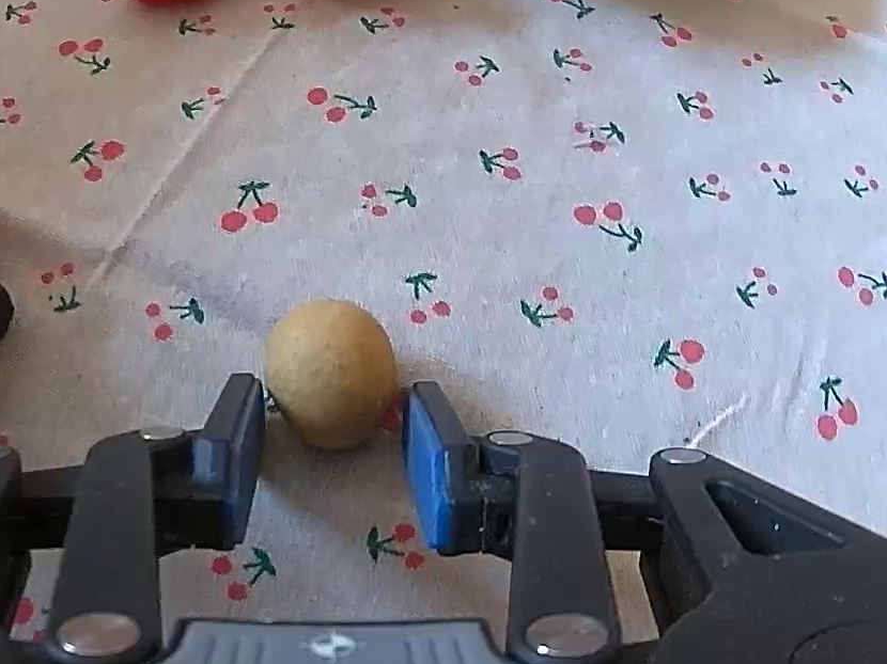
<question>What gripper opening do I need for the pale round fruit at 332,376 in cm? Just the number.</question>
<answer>2.3</answer>
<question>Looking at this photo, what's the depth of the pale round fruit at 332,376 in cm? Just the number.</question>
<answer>13.8</answer>
